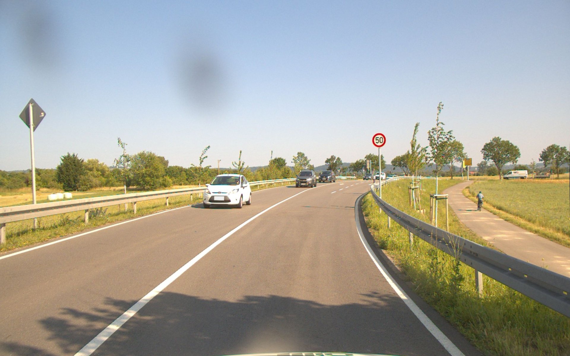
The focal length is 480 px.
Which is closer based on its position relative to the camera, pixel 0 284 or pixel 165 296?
pixel 165 296

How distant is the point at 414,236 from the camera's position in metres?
9.98

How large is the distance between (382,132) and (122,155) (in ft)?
42.7

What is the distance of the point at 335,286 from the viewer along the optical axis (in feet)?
21.9

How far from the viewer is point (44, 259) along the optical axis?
8.29 meters

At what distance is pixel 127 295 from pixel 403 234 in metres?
7.29

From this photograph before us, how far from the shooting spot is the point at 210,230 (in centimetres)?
1271

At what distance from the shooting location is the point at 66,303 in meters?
5.51

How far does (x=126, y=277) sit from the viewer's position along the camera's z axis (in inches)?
274

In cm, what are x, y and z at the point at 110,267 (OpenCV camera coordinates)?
(-289, 142, 776)

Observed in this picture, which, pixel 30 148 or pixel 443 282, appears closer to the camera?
pixel 443 282

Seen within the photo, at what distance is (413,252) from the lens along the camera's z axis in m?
9.13

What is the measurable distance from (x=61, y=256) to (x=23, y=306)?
130 inches

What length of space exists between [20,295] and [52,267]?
1825 millimetres

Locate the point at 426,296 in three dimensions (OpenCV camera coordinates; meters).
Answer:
(1.79, 1.51, 6.27)

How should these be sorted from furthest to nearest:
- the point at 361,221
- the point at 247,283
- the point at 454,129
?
the point at 454,129, the point at 361,221, the point at 247,283

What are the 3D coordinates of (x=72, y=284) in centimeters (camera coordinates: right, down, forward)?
(-290, 139, 640)

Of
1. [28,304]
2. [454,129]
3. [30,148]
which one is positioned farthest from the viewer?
[454,129]

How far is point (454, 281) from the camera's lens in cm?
569

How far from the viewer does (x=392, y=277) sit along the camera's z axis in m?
7.37

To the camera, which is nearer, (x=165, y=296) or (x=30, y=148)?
(x=165, y=296)

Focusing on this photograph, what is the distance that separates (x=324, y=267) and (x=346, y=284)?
1.12 metres

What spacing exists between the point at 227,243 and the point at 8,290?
192 inches
